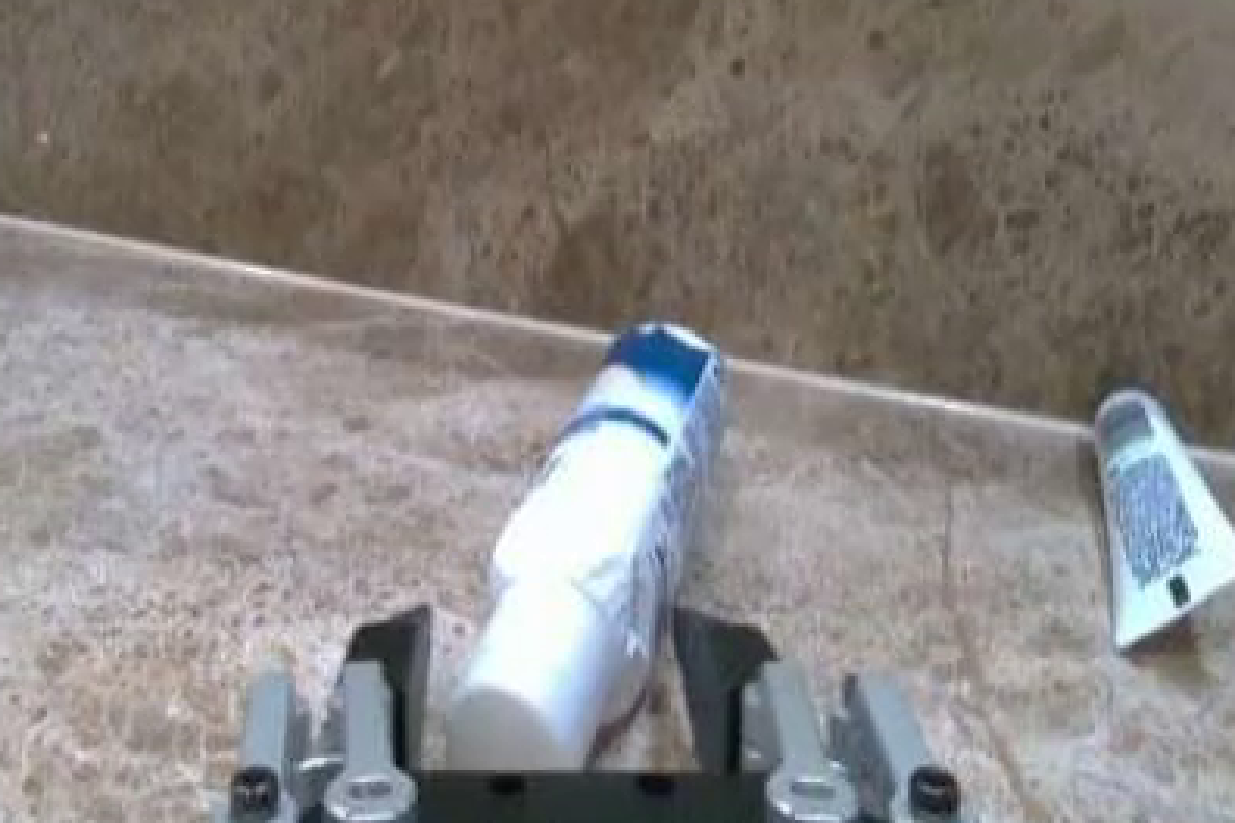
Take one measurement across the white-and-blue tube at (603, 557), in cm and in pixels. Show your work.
True size ~ 4.5 cm
Edges: (507, 525), (678, 583)
Apparent size = sqrt((678 - 507)**2 + (583 - 525)**2) = 181 px
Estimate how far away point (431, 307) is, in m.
0.40
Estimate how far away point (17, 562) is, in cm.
26.1
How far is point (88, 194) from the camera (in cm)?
42.6
